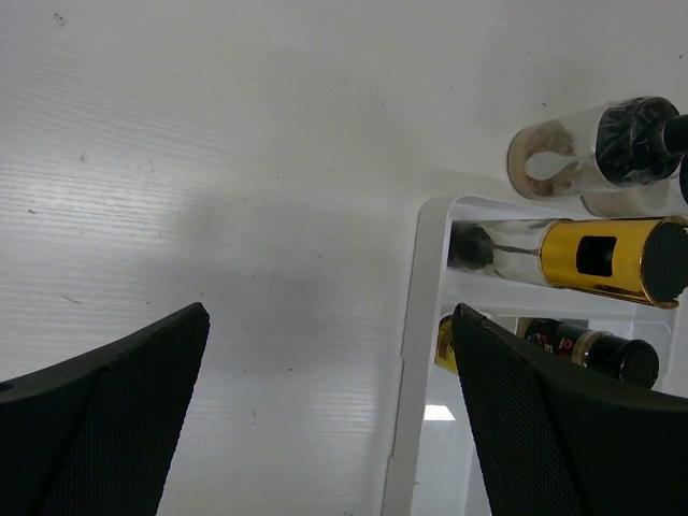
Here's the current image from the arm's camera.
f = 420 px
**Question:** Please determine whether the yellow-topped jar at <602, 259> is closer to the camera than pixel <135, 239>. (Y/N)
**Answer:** Y

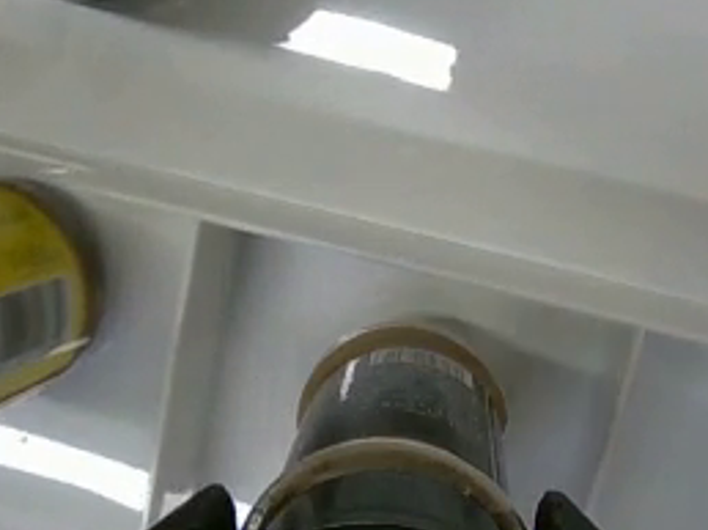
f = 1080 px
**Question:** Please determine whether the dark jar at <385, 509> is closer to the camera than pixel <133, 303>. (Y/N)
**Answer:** Y

